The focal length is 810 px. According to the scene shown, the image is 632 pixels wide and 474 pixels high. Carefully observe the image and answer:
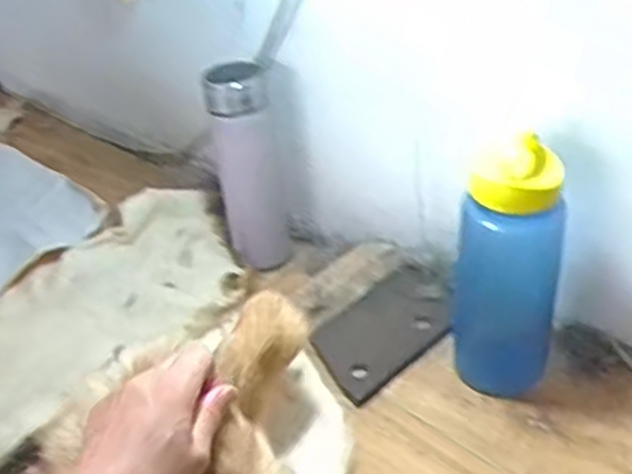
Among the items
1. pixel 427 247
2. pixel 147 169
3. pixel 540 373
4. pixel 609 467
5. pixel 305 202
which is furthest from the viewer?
pixel 147 169

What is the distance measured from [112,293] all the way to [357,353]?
321mm

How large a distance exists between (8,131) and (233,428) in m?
0.924

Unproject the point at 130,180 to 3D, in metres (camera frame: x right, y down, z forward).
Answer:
(-0.269, -0.082, 1.175)

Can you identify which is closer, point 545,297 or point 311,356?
point 545,297

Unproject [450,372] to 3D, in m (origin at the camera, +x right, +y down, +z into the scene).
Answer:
(0.117, 0.118, 0.701)

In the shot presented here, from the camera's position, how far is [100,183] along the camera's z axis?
3.772 ft

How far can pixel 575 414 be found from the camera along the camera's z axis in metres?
0.662

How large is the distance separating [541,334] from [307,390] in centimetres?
20.4

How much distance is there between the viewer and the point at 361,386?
0.698 metres

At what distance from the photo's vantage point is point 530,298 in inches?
25.34

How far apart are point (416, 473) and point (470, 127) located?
351 millimetres

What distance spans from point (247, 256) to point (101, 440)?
48.3 centimetres

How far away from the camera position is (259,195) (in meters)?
0.931

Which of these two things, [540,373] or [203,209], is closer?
[540,373]

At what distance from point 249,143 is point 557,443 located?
44.3cm

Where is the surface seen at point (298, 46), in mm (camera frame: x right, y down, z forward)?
(-18, -197, 836)

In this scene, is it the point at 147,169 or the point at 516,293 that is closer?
the point at 516,293

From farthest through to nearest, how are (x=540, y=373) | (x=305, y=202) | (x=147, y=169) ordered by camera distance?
1. (x=147, y=169)
2. (x=305, y=202)
3. (x=540, y=373)

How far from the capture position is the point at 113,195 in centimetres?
117.5

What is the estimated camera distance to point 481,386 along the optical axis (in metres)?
0.684

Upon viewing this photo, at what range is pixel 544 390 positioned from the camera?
2.229 feet

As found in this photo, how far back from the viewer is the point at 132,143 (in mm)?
1183
